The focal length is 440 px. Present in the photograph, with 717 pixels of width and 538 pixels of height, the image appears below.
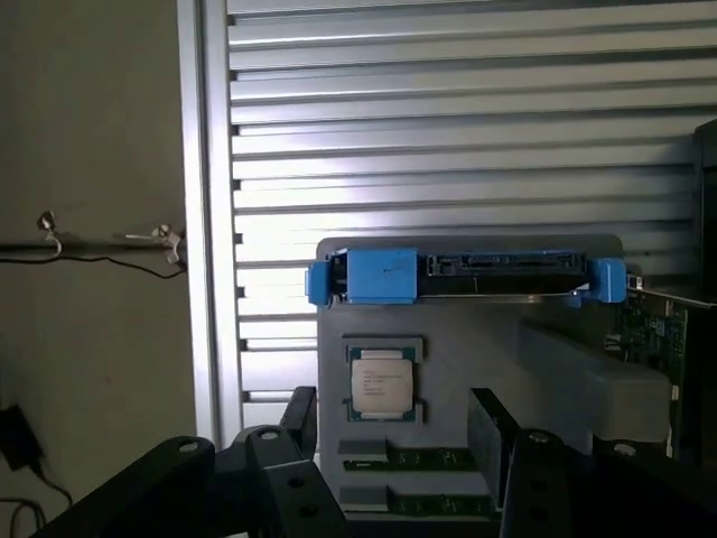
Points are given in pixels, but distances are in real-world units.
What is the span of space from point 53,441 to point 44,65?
1043 millimetres

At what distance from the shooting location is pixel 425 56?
313 mm

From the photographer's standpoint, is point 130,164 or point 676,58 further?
point 130,164

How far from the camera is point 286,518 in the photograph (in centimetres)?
7.0

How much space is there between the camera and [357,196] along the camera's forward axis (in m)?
0.322

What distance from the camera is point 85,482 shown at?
4.030 feet

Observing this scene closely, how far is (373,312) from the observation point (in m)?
0.317

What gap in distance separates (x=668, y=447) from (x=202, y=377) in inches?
11.86

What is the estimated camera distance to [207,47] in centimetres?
32.2

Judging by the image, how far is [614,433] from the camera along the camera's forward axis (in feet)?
0.580

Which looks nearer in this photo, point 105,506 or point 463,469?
point 105,506

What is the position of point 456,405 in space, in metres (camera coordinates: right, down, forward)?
(0.071, 0.094, 0.317)

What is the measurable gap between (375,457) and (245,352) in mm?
121

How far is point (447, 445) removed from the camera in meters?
0.319

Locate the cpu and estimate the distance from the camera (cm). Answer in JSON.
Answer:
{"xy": [384, 380], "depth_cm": 30.4}

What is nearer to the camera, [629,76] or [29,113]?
[629,76]

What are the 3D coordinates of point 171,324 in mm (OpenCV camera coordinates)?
(-501, 136, 1184)

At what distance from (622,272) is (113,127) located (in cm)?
134.0
